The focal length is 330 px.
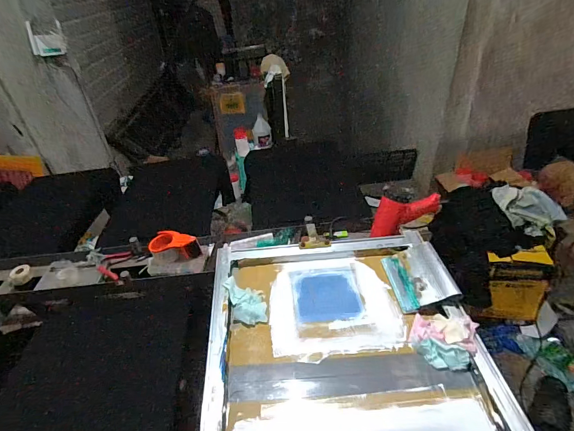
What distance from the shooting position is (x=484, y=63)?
224.0 cm

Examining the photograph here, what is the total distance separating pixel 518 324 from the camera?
1671 millimetres

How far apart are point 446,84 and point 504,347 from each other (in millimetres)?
1645

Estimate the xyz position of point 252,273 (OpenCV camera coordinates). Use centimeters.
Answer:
(-9.3, 15.2, 85.8)

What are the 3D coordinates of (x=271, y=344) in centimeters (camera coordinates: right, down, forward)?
(-3.5, 27.8, 71.3)

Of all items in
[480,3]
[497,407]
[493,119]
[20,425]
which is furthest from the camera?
[493,119]

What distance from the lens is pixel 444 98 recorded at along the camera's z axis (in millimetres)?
2415

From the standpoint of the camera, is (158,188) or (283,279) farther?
(158,188)

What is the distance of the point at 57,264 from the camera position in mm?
1035

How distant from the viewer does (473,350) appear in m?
0.665

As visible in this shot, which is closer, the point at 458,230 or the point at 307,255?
the point at 307,255

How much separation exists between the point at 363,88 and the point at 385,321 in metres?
2.382

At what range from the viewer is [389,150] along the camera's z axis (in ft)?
8.903

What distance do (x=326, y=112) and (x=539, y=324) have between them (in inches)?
77.63

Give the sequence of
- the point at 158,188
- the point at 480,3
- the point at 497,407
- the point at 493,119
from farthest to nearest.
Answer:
1. the point at 493,119
2. the point at 480,3
3. the point at 158,188
4. the point at 497,407

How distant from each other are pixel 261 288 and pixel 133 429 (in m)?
0.389

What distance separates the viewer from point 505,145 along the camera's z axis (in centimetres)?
238.5

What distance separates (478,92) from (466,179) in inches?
22.73

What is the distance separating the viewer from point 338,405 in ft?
2.051

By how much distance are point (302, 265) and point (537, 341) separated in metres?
1.414

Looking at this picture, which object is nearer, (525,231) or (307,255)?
(307,255)

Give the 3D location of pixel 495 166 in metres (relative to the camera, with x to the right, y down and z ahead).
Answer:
(1.423, -0.336, 2.485)

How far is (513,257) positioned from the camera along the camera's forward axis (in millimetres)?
1609
